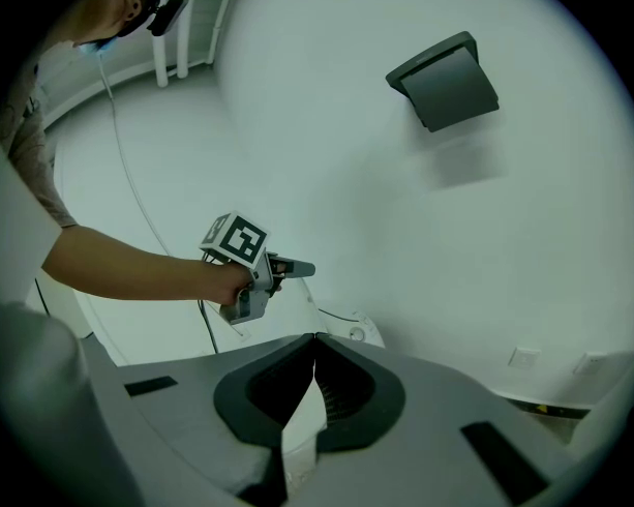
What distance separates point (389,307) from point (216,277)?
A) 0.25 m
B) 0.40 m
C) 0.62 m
C) 0.62 m
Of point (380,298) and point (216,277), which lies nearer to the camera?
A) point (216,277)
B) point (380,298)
A) point (216,277)
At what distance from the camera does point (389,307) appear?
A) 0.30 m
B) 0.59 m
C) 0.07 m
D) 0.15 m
B) 0.59 m
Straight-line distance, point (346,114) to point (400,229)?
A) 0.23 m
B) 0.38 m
B) 0.38 m
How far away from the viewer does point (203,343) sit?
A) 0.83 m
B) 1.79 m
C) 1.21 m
A) 0.83 m
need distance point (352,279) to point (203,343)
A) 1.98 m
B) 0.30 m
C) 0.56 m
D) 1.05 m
D) 1.05 m
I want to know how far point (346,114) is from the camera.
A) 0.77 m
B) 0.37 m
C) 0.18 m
B) 0.37 m
